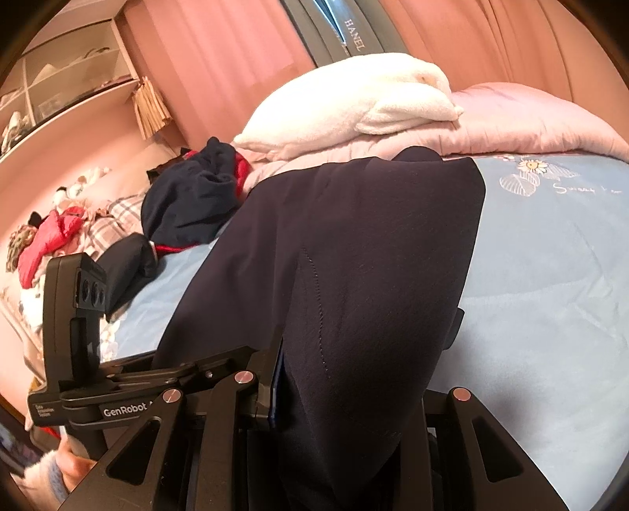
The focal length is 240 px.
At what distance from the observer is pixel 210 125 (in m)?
1.16

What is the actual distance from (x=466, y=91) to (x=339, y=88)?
1.833ft

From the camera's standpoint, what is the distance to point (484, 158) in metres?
0.33

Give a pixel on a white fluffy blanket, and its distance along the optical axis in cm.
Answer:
(354, 102), 39.1 cm

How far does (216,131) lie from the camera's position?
1.19m

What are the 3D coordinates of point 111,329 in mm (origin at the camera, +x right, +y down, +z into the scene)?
(-526, 153, 454)

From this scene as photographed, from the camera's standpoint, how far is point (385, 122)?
40.0 centimetres

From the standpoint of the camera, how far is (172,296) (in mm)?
424

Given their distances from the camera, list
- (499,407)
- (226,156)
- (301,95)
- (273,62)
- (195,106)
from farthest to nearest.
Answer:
1. (195,106)
2. (273,62)
3. (226,156)
4. (301,95)
5. (499,407)

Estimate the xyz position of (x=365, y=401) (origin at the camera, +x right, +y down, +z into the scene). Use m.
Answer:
(0.016, 0.041, 0.067)

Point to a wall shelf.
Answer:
(59, 79)

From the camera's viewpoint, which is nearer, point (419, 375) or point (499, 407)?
point (419, 375)

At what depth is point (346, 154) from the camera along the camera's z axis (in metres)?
0.47

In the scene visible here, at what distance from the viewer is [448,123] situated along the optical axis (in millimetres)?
357

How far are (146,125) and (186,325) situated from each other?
5.466 ft

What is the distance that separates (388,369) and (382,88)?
1.625 ft

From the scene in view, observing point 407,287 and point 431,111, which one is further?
point 431,111

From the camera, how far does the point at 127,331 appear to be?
409 mm

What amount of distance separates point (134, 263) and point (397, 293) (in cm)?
62.5

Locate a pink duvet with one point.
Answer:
[531, 118]
